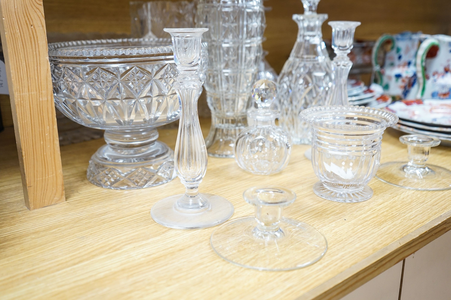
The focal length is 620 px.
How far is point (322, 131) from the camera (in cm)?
73.9
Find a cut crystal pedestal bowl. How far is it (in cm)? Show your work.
Pixel: (120, 105)
Edges: (96, 40), (150, 185)
Apparent span = √((150 − 96)² + (185 − 40)²) = 155 px
Physical span ≈ 18.8 cm
Depth = focal length × physical span ÷ apparent span = 620 × 18.8 ÷ 155 = 75.2 cm
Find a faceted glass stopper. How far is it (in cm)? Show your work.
Pixel: (264, 93)
Edges: (262, 108), (265, 79)
Apparent span = √((265 − 262)² + (108 − 79)²) = 29 px
Physical span ≈ 3.8 cm
Depth = focal length × physical span ÷ apparent span = 620 × 3.8 ÷ 29 = 81.2 cm
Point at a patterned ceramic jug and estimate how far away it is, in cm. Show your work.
Pixel: (395, 62)
Edges: (389, 94), (402, 32)
Apparent span = √((402 − 389)² + (94 − 32)²) = 63 px
Physical span ≈ 12.5 cm
Depth = focal length × physical span ÷ apparent span = 620 × 12.5 ÷ 63 = 123.0 cm
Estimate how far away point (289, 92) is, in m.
0.94
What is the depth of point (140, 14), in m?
1.01
